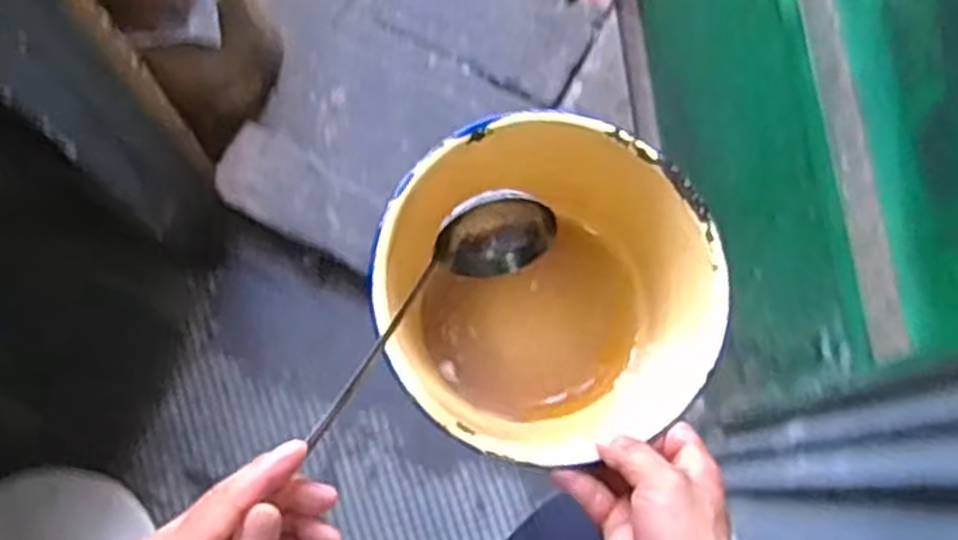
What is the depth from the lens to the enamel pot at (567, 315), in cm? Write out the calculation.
Edge pixels: (370, 288), (730, 288)
Physical size across the line of sight ~ 23.3 cm
Size in pixels = 730 - 370 = 360 px
Focal length ~ 910 px
Distance = focal length * physical size / size in pixels = 910 * 23.3 / 360 = 58.9 cm
